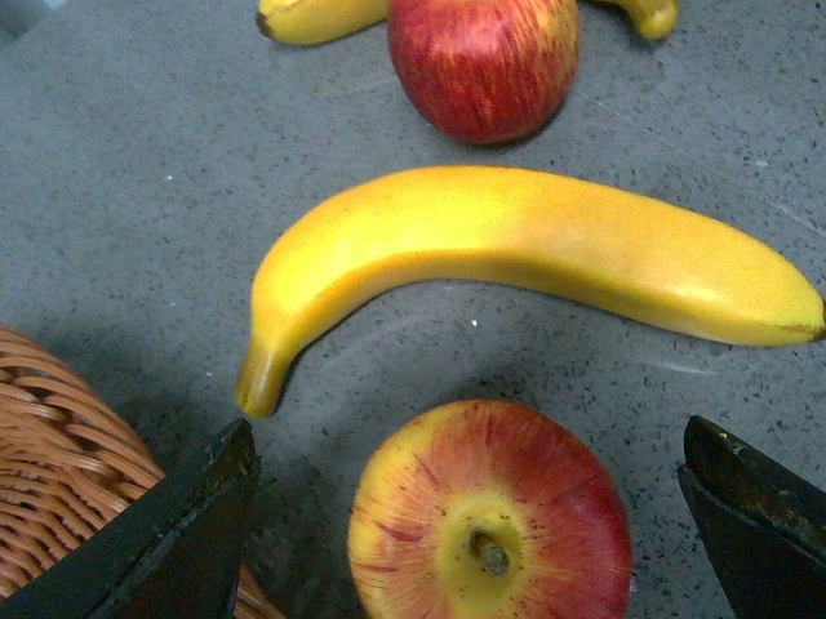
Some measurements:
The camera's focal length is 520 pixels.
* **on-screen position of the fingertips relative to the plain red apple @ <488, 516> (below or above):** Above
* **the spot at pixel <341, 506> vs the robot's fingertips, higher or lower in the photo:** Lower
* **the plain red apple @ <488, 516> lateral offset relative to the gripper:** Right: 0.7 cm
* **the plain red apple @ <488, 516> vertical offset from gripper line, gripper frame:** Down: 2.3 cm
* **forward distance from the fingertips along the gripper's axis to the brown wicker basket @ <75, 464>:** 1.9 cm
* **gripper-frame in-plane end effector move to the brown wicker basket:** Left: 9.7 cm, then down: 3.0 cm
